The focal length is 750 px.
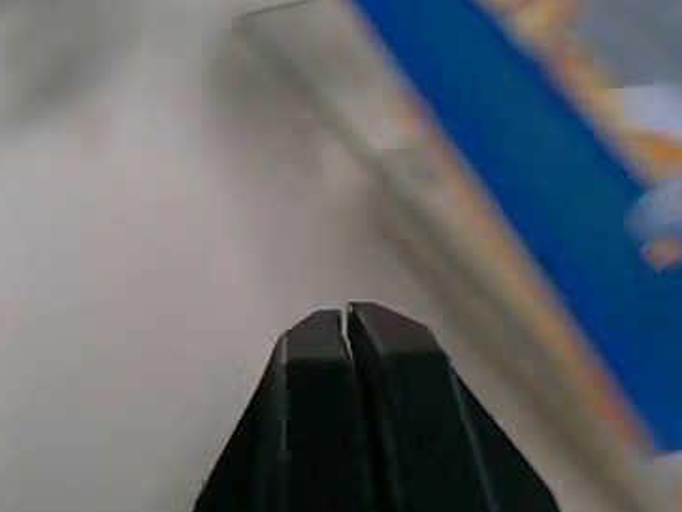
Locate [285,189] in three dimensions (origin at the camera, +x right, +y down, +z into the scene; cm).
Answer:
(-1.6, -1.9, 21.6)

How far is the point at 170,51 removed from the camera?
252 mm

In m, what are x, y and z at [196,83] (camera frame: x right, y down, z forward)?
(-0.047, -0.057, 0.244)

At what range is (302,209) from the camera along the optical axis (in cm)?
21.1

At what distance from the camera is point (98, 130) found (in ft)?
0.73

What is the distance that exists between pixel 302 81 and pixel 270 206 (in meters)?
0.06

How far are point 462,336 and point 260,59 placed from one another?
0.414 ft

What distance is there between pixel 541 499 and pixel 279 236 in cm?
14.6

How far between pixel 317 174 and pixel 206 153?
34 millimetres

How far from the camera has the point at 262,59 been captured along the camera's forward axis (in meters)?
0.26

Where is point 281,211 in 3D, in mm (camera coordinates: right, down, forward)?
(-17, -12, 210)

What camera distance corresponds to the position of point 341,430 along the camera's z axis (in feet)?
0.22

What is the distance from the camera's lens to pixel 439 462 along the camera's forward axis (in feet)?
0.21

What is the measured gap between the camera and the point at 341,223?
208 mm

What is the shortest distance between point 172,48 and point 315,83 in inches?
2.03

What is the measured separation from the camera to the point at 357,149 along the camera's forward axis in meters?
0.23

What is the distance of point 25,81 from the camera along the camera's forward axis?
0.771 ft
